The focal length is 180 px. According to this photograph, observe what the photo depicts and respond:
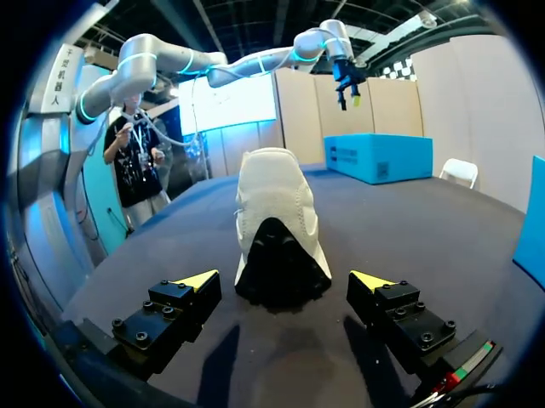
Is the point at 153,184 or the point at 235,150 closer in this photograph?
the point at 153,184

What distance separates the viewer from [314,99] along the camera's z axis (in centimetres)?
202.9

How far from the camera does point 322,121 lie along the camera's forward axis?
7.126ft

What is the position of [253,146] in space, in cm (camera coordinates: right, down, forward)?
(-35.1, -70.4, 191.2)

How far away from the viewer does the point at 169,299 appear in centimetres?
6.6

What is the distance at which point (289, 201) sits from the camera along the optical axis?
0.119 metres

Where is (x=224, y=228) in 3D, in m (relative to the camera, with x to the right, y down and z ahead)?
(-0.106, 0.034, 0.303)

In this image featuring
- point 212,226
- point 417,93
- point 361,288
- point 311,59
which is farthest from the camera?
point 417,93

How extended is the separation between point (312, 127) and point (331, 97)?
567 mm

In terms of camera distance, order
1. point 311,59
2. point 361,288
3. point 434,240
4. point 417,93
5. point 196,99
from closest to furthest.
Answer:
1. point 361,288
2. point 434,240
3. point 311,59
4. point 196,99
5. point 417,93

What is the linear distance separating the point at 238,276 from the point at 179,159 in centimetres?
229.6

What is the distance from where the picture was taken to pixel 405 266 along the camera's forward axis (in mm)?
153

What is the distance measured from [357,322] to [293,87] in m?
2.273

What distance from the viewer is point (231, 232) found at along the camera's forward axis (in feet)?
0.939

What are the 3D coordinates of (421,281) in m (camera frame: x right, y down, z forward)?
(0.133, 0.071, 0.127)

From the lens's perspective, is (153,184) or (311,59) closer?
(311,59)

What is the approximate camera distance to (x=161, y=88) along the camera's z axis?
2047 mm

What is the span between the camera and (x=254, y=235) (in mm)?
124

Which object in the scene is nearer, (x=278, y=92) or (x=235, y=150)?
(x=278, y=92)

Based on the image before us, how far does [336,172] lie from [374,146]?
0.236m

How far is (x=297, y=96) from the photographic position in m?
1.847

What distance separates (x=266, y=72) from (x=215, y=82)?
21.9 centimetres

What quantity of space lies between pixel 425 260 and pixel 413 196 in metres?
0.238
